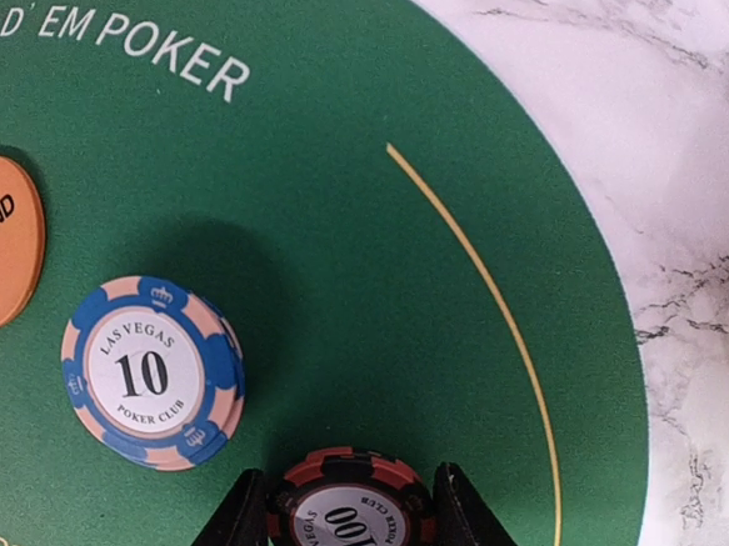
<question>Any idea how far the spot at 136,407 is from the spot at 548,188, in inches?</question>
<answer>about 4.3 in</answer>
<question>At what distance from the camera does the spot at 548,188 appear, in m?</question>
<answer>about 0.104 m</answer>
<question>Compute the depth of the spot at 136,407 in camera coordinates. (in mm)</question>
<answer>about 77 mm</answer>
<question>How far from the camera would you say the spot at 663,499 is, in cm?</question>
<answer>about 11.5 cm</answer>
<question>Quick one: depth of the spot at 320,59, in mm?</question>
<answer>about 97 mm</answer>
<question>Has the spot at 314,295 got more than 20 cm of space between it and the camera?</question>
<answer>nope</answer>
